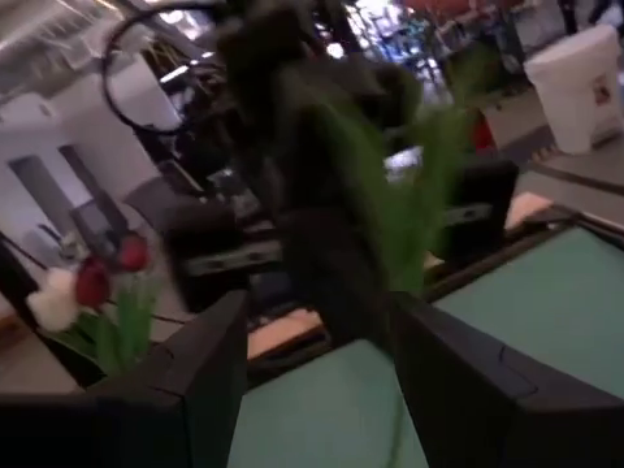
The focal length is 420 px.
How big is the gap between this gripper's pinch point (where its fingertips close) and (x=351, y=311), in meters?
0.069

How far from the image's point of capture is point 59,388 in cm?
310.5

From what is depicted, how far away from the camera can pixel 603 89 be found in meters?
2.531

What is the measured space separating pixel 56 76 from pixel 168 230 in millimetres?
5662

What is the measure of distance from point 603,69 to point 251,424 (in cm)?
281.8

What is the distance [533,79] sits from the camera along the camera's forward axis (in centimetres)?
261.5

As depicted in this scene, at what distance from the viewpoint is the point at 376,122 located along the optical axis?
0.619 ft

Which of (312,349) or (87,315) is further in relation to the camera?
(312,349)

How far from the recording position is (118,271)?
0.461 meters

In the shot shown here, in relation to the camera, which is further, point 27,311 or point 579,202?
point 579,202

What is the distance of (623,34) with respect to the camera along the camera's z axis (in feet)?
13.435

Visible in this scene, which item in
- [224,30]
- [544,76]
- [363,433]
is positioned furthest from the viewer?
[544,76]

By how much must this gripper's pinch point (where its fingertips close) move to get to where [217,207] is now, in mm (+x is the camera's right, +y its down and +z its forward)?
(-49, -32, 94)

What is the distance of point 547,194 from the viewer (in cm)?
244.4

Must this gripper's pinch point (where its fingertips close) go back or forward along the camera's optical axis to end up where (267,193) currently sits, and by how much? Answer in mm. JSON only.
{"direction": "forward", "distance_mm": 98}

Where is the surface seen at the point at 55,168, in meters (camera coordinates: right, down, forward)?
(-3.059, -0.782, 4.790)

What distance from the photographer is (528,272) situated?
1.937ft

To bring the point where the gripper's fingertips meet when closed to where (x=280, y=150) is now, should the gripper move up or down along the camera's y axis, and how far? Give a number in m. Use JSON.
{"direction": "up", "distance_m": 0.060}

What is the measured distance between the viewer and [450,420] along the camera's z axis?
7.7 centimetres

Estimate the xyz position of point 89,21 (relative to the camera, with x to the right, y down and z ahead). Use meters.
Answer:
(-2.319, -2.210, 4.201)

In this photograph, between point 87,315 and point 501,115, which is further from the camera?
point 501,115

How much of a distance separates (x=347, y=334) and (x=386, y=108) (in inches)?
3.94

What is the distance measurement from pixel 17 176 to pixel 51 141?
1.818 feet

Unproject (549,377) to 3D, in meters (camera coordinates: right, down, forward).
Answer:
(0.036, 0.022, 0.066)

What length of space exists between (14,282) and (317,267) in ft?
1.748

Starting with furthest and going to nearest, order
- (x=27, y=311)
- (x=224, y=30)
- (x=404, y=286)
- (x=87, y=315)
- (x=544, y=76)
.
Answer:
(x=544, y=76)
(x=27, y=311)
(x=87, y=315)
(x=224, y=30)
(x=404, y=286)

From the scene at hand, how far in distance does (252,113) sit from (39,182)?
18.129 ft
